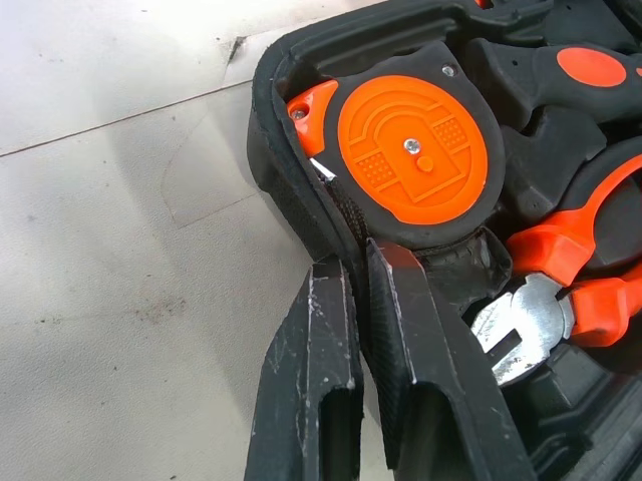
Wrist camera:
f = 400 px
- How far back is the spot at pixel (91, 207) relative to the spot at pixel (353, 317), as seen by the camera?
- 4.3 centimeters
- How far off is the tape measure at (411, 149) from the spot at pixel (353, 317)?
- 6.0 centimeters
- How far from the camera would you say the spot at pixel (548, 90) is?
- 12.5 centimeters
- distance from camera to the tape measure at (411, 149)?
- 11.0 centimeters
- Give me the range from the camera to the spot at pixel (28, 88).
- 11.6 centimeters
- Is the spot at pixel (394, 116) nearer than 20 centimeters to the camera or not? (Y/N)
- Y
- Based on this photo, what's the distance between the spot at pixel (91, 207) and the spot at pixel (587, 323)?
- 14.1 centimeters
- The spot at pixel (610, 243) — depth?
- 11.6 centimeters
